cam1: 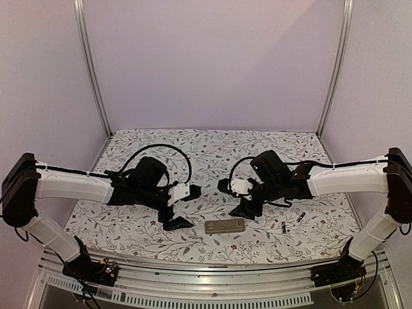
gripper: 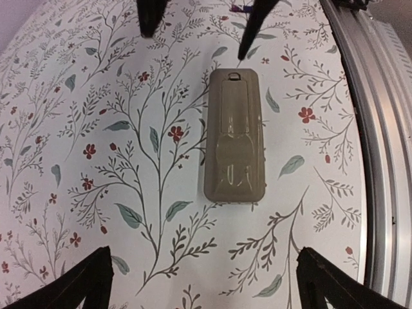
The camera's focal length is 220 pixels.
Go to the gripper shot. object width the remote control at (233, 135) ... 4.7 cm
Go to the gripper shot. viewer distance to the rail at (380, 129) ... 18.8 cm
